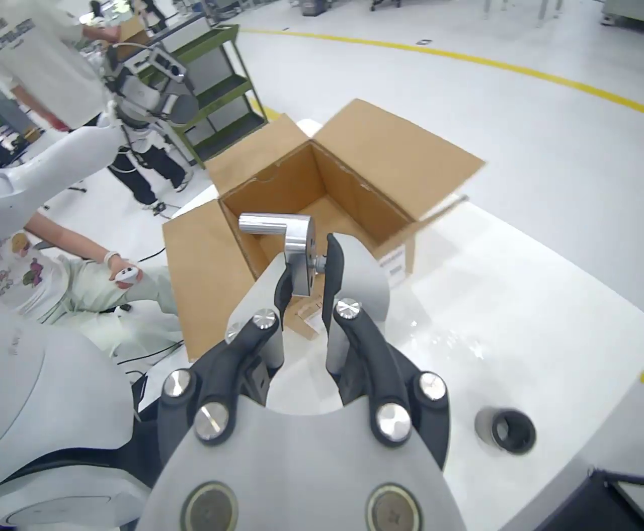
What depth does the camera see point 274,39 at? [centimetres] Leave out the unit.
346
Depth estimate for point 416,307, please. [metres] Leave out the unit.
0.42
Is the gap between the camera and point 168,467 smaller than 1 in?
No.
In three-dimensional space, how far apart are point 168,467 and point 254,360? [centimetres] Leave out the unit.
3
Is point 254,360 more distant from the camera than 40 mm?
Yes.
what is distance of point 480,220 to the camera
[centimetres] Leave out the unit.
46
